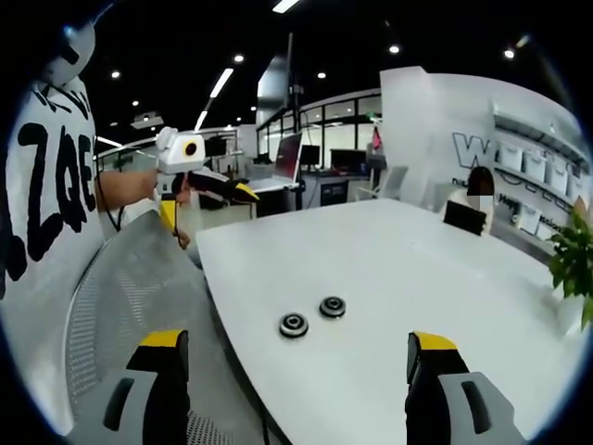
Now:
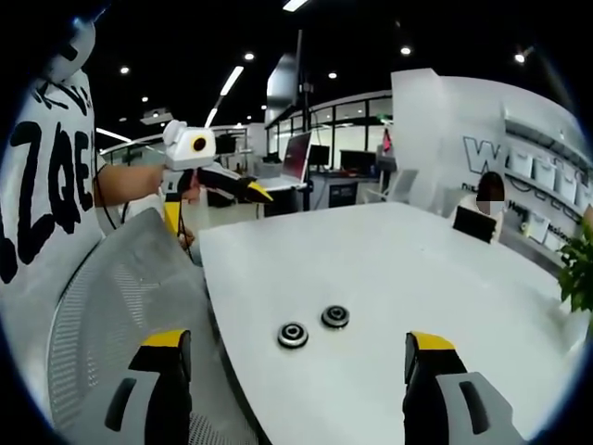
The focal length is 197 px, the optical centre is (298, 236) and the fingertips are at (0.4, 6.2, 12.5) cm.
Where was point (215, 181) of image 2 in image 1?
[205, 184]
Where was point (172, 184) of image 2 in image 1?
[167, 185]
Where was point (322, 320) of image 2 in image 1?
[320, 310]
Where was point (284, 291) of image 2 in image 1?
[282, 285]
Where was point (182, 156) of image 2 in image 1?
[175, 160]
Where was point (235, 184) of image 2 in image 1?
[225, 186]
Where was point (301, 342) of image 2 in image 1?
[302, 331]
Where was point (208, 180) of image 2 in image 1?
[199, 183]
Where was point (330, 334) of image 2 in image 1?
[328, 323]
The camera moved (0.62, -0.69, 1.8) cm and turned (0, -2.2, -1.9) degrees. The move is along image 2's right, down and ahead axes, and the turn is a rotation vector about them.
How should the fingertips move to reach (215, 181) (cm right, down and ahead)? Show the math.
Same point in image 1: (205, 184)
Lens distortion: too large to triangulate
Depth ≈ 27.9 cm
Right of the camera ≈ -12.9 cm
Down from the camera ≈ -8.7 cm
From the fingertips = (right, down, depth) - fingertips = (-12.9, -8.7, 27.9) - (0.4, 6.2, 12.5) = (-13.3, -14.9, 15.4) cm
Would the fingertips close on that exact spot? no
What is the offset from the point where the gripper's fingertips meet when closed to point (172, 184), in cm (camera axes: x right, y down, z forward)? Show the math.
Same point in image 1: (167, 185)
Lens distortion: too large to triangulate
Depth ≈ 22.2 cm
Right of the camera ≈ -17.1 cm
Down from the camera ≈ -7.2 cm
From the fingertips = (right, down, depth) - fingertips = (-17.1, -7.2, 22.2) - (0.4, 6.2, 12.5) = (-17.5, -13.4, 9.7) cm
Would the fingertips close on that exact spot? no
